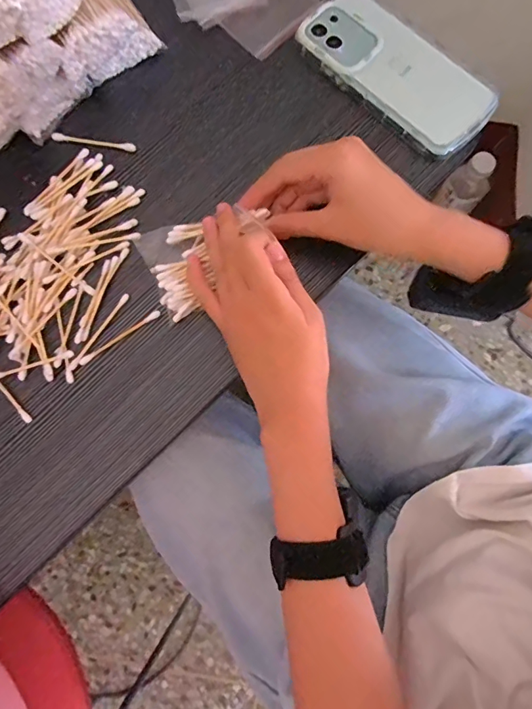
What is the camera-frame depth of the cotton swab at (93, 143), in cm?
36.2
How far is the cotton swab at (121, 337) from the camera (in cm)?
33.4
